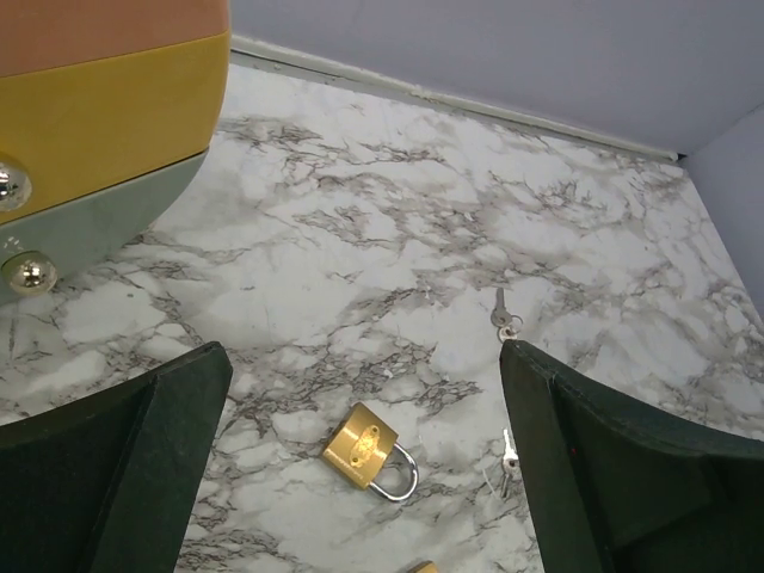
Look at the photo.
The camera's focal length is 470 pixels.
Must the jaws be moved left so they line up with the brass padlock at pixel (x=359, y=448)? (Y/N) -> Y
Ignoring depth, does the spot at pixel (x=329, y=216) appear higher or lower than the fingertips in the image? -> higher
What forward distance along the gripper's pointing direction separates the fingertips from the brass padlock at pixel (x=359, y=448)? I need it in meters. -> 0.044 m
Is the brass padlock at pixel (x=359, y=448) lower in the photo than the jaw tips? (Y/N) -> Y
